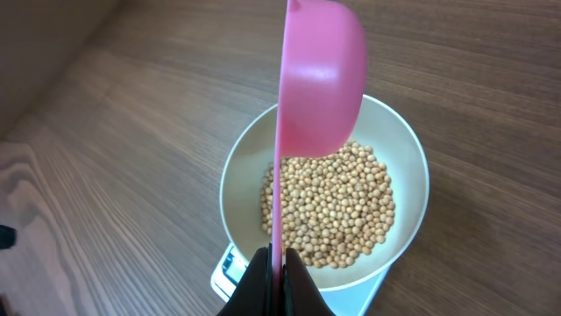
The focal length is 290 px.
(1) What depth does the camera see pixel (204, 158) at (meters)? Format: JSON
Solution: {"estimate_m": 0.416}
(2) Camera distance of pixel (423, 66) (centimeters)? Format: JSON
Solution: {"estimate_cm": 34.7}
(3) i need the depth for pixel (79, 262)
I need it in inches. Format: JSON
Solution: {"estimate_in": 16.7}
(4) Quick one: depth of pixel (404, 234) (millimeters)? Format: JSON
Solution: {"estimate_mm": 207}
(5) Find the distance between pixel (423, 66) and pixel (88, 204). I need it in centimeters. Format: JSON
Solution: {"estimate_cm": 54.3}
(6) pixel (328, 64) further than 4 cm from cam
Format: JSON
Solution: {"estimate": true}
